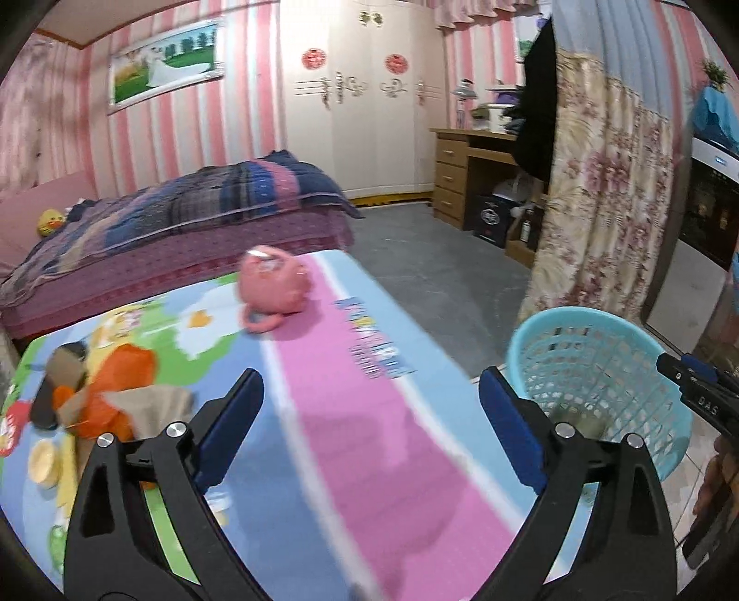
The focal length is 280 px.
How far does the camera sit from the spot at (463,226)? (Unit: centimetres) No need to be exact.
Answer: Roughly 197 centimetres.
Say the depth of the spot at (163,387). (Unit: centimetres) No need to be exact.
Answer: The spot at (163,387) sits about 21 centimetres away.
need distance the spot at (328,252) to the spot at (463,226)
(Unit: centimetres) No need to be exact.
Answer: That's roughly 173 centimetres.
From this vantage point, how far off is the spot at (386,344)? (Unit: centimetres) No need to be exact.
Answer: About 29 centimetres.
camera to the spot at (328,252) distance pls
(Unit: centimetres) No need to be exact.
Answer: The spot at (328,252) sits about 48 centimetres away.
